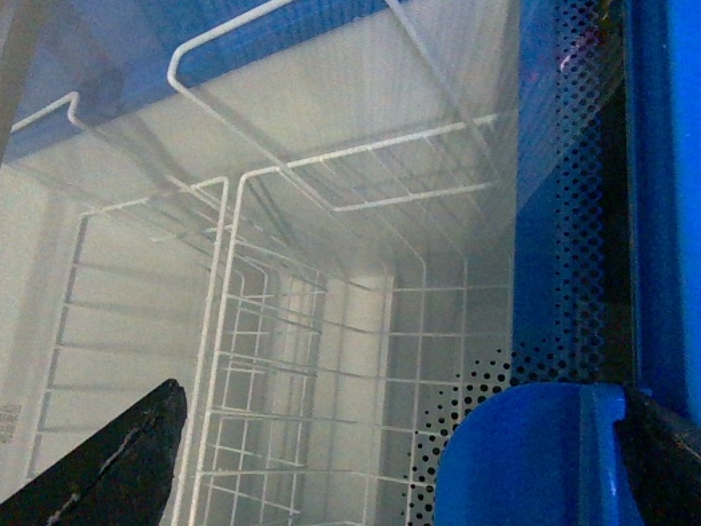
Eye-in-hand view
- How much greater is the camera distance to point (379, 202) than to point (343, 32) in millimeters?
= 142
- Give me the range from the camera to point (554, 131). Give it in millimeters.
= 148
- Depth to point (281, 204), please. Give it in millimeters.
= 443
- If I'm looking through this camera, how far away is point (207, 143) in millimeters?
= 376
